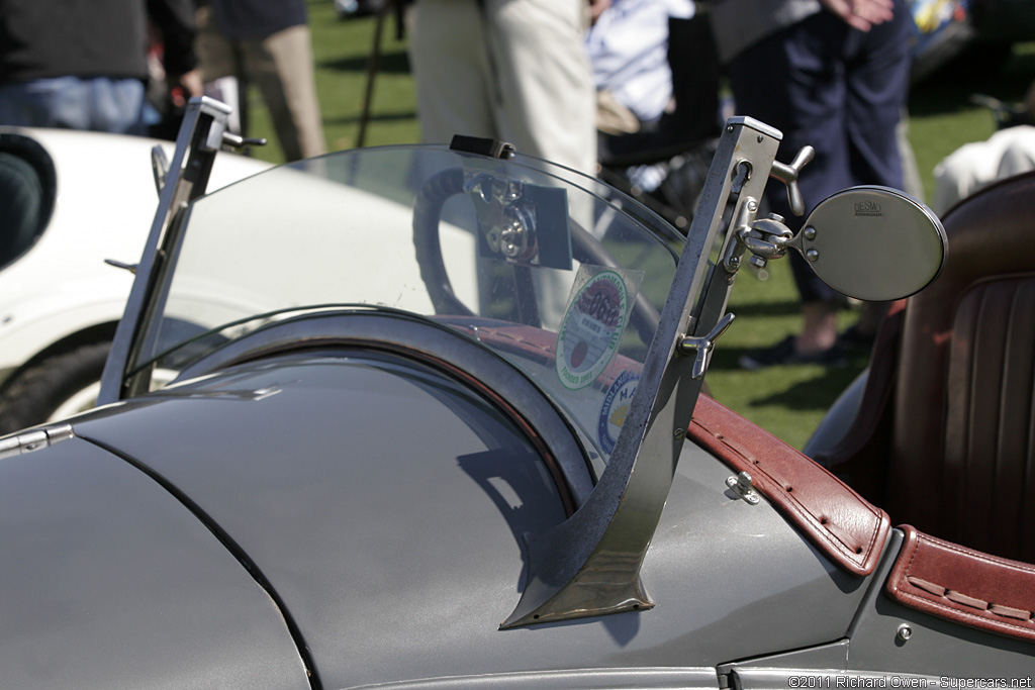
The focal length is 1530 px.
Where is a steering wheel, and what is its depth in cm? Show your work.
Position in the image: (523, 273)
Opposite edges: (413, 225), (659, 314)
Size in pixels = √((659 - 413)² + (314 - 225)²) = 262 px
Real size ≈ 29.6 cm
Distance from the camera = focal length · real size / size in pixels = 1530 · 29.6 / 262 = 172.9 cm
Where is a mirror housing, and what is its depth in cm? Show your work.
Position in the image: (873, 244)
Opposite edges: (788, 240), (946, 253)
Size in pixels = √((946 - 788)² + (253 - 240)²) = 159 px
Real size ≈ 14.2 cm
Distance from the camera = focal length · real size / size in pixels = 1530 · 14.2 / 159 = 136.6 cm
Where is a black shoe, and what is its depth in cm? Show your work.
Position in the image: (790, 356)
Opposite edges: (740, 358), (844, 354)
Size in pixels = √((844 - 740)² + (358 - 354)²) = 104 px
Real size ≈ 27.7 cm
Distance from the camera = focal length · real size / size in pixels = 1530 · 27.7 / 104 = 407.5 cm
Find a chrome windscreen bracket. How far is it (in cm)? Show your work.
Position in the image: (653, 416)
Opposite edges: (566, 618), (761, 126)
Size in pixels = √((761 - 566)² + (618 - 126)²) = 529 px
Real size ≈ 48.5 cm
Distance from the camera = focal length · real size / size in pixels = 1530 · 48.5 / 529 = 140.3 cm
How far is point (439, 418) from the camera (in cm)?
157.3
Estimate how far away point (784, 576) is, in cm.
147.4
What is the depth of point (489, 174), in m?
1.671
